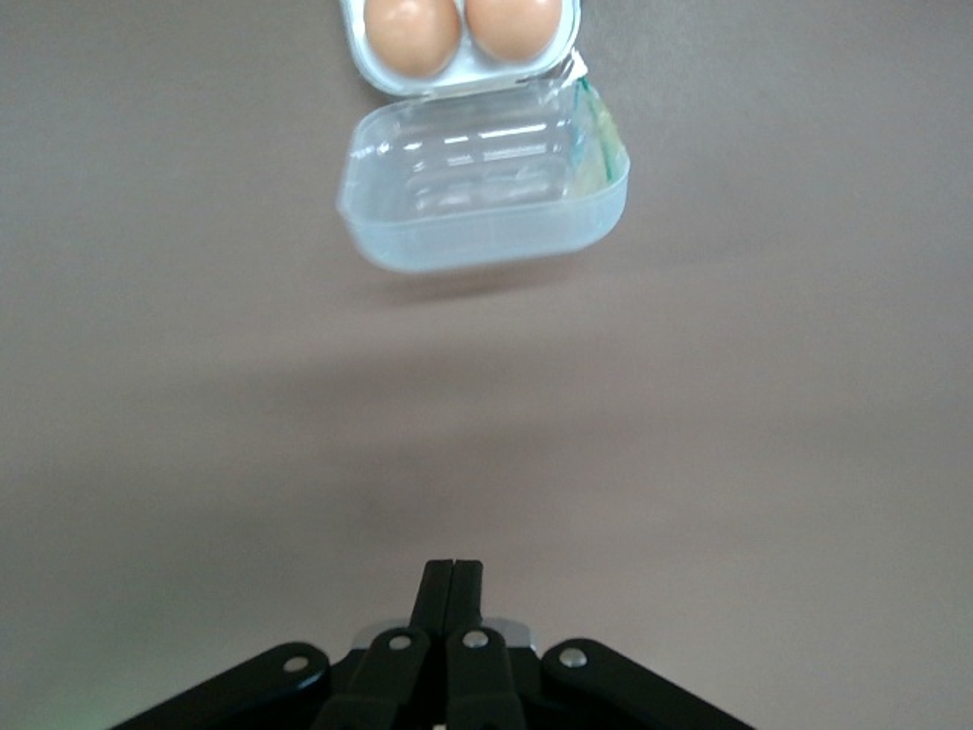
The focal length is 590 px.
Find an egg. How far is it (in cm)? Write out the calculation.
Pixel: (414, 34)
Endpoints: (367, 38), (459, 38)
Size in pixels = 459 - 367 = 92 px
Real size ~ 4.0 cm
Depth = focal length * real size / size in pixels = 590 * 4.0 / 92 = 25.7 cm
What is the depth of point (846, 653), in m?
0.38
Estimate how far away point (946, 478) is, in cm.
34.9
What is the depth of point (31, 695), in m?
0.40
